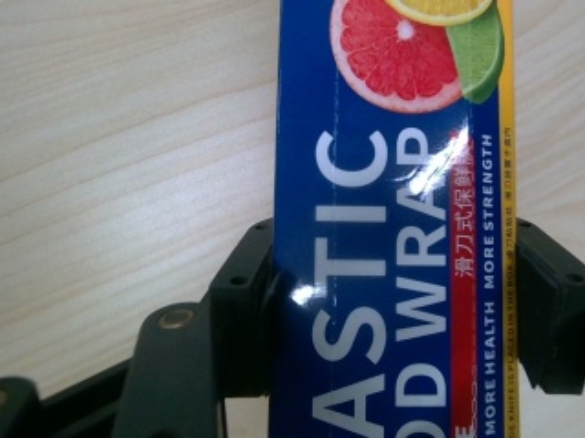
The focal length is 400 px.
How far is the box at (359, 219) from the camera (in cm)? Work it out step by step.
True size ~ 5.2 cm
Edges: (275, 219), (514, 219)
Size in the image = 514 - 275 = 239 px
Distance from the camera = focal length * true size / size in the image = 400 * 5.2 / 239 = 8.7 cm
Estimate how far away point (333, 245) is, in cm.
8.3
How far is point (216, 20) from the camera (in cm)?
16.3
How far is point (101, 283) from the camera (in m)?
0.154
